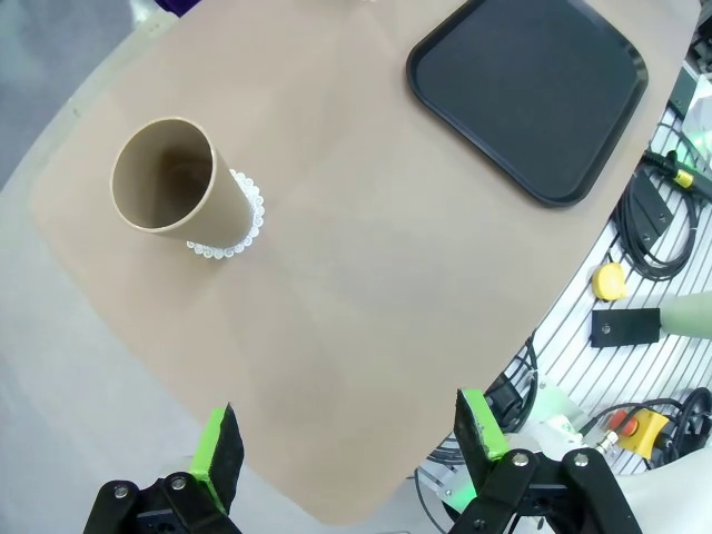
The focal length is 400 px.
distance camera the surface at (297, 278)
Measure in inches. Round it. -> 16
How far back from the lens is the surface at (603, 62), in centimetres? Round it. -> 44
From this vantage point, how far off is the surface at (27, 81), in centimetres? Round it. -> 137
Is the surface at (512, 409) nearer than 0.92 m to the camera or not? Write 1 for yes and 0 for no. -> 1
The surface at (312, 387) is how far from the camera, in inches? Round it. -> 16
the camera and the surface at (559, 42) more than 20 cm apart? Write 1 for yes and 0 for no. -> 1
